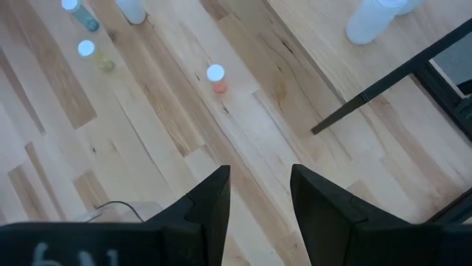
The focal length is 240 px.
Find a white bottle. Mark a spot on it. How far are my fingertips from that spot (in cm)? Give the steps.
Where the fingertips would meet: pixel (261, 175), depth ≈ 10.9 cm
White bottle: pixel (136, 17), depth ≈ 42.5 cm
Ahead = object depth − fingertip depth = 42.5 − 10.9 = 31.6 cm
Right of the fingertips ≈ -19.2 cm
Down from the fingertips ≈ -22.7 cm
Total distance = √(ahead² + right² + down²) = √(31.6² + (-19.2)² + (-22.7)²) = 43.4 cm
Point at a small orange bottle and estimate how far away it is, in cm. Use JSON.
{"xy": [215, 71], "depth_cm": 35.6}
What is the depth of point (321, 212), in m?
0.074
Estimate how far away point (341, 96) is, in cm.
25.4
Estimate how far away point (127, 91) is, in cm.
42.1
